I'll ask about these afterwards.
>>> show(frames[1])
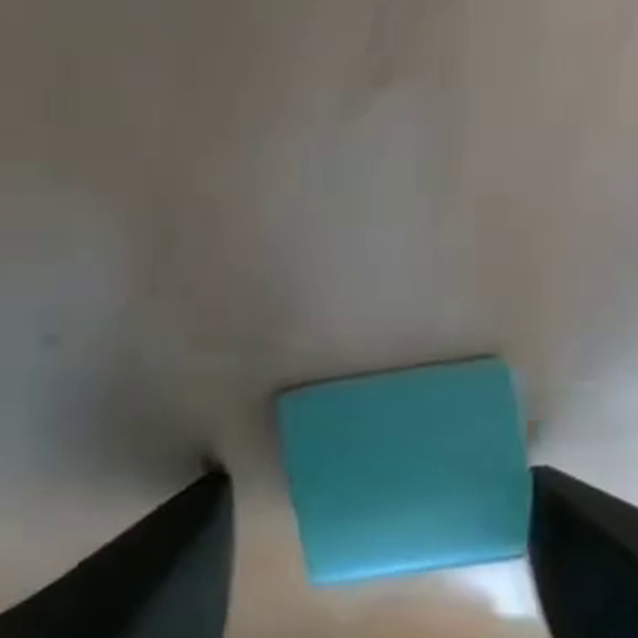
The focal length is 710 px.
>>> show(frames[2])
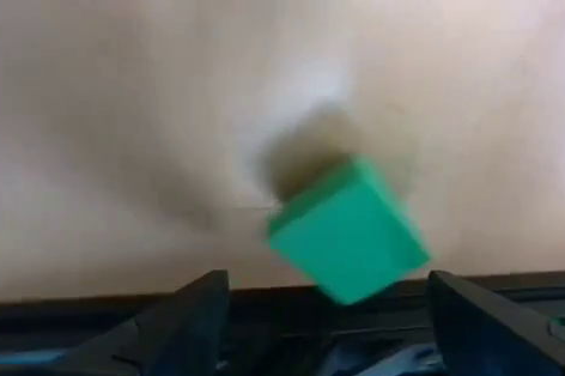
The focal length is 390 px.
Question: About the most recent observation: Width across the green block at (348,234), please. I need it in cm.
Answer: approximately 3.1 cm

